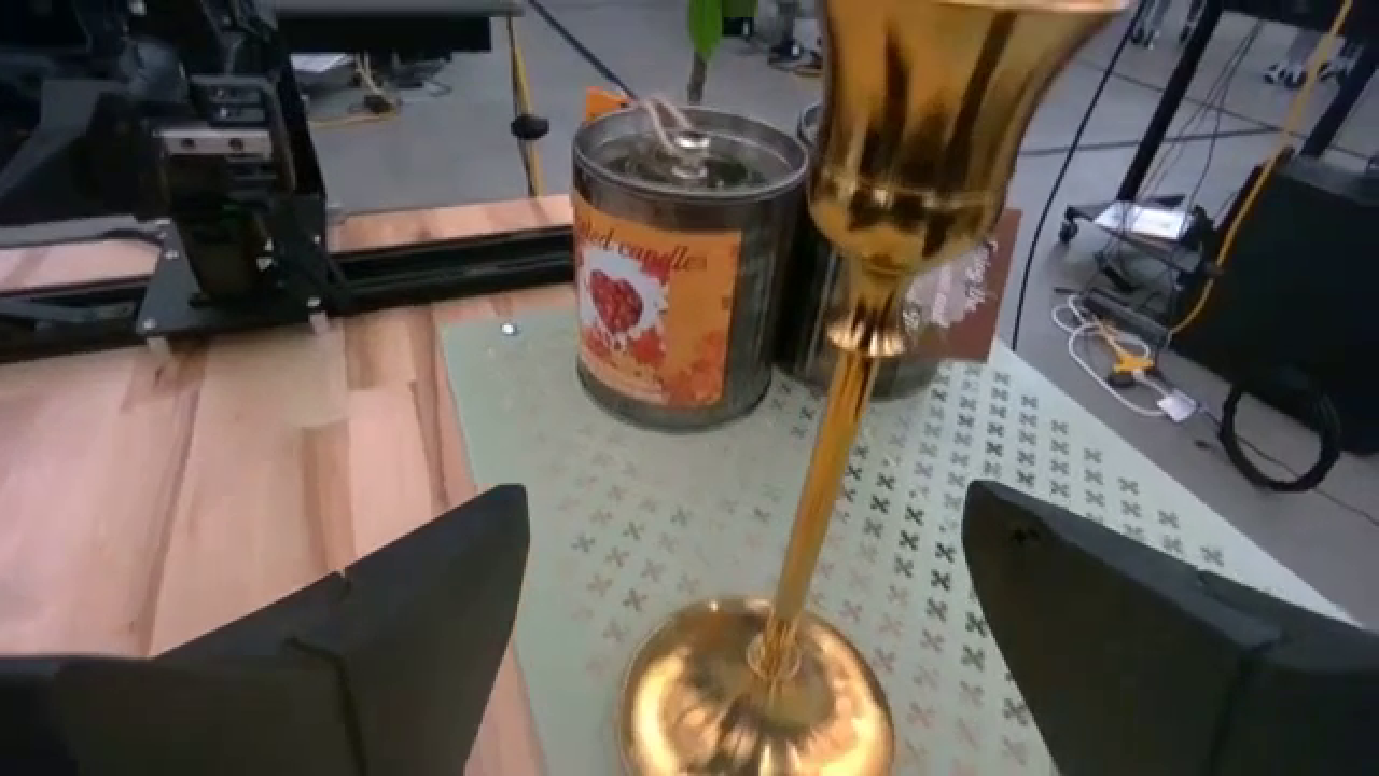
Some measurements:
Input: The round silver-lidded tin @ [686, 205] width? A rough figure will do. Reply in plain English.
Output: 7 centimeters or so.
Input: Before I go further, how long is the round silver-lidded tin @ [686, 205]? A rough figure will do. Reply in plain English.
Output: Looks like 11 centimeters.
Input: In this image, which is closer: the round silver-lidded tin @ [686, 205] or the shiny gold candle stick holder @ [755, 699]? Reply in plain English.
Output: The shiny gold candle stick holder is closer.
